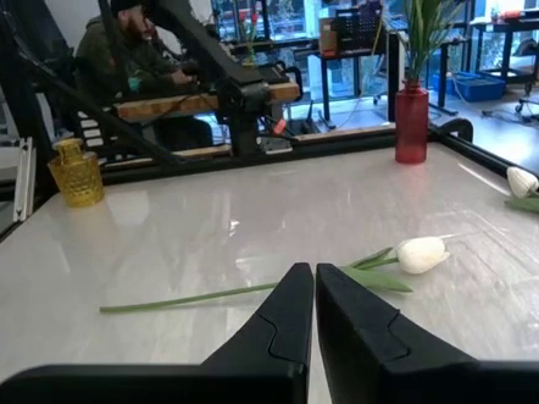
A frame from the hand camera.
**Which way should the red vase @ (411, 97) be pushed to move it toward the middle of the photo, left or right?**
Left.

**Suppose the yellow vase @ (74, 170) gets flicked horizontally so it crosses the whole picture before leaving. Does it go right or left?**
Right.

**Would turning the camera left reduce the error in centring the yellow vase @ (74, 170)?**
Yes.

